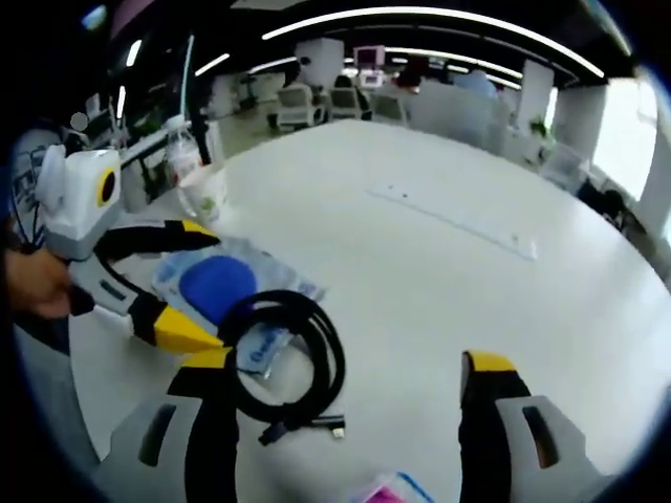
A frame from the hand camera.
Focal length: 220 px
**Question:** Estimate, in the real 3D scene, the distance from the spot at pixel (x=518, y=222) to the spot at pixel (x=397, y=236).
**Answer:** 25.3 centimetres

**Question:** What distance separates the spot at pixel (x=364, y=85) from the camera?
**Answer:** 261.0 centimetres

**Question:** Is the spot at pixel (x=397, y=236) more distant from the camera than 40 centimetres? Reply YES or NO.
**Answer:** NO

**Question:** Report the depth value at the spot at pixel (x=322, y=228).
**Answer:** 28.6 centimetres

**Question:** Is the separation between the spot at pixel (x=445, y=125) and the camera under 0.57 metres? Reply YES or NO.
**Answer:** NO

